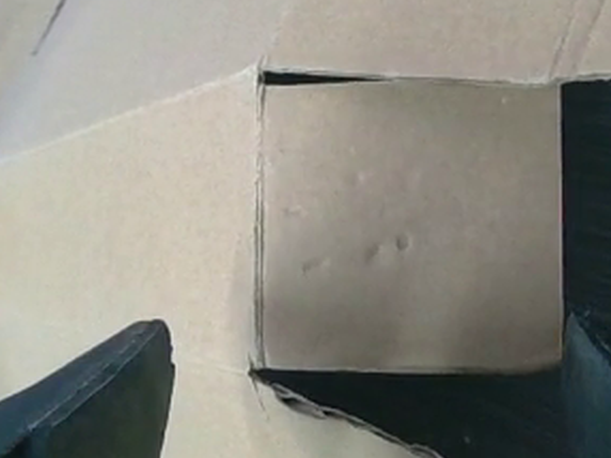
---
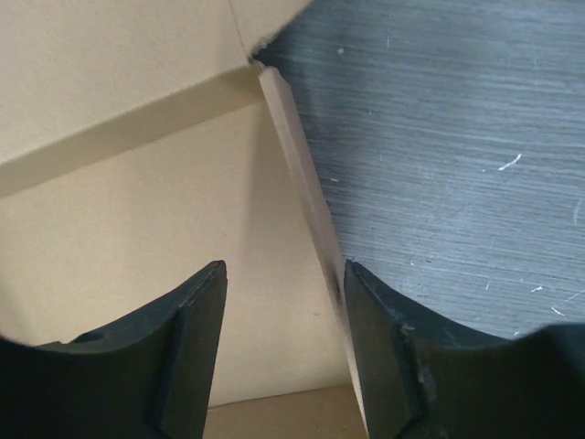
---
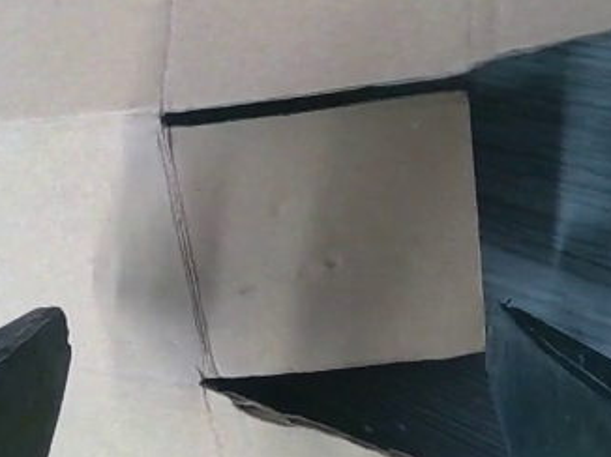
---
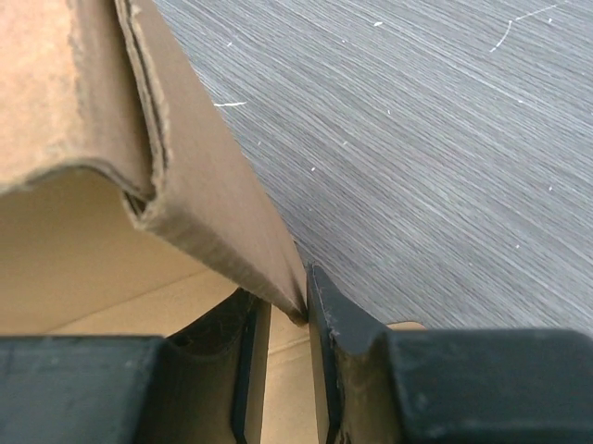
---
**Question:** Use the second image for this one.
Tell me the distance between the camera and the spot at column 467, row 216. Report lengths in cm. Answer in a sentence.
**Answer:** I'd say 19.3 centimetres.

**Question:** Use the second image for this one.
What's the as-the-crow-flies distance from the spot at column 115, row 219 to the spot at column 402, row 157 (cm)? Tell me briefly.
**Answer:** 17.5 centimetres or so.

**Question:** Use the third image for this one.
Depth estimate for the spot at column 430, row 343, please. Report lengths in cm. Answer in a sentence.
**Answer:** It's about 15.3 centimetres away.

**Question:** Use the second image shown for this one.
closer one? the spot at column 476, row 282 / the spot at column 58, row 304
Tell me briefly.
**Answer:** The spot at column 476, row 282, it seems.

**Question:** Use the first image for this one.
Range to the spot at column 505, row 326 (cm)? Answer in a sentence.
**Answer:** It's about 16.0 centimetres away.

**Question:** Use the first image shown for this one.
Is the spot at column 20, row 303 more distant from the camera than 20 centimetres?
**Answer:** yes

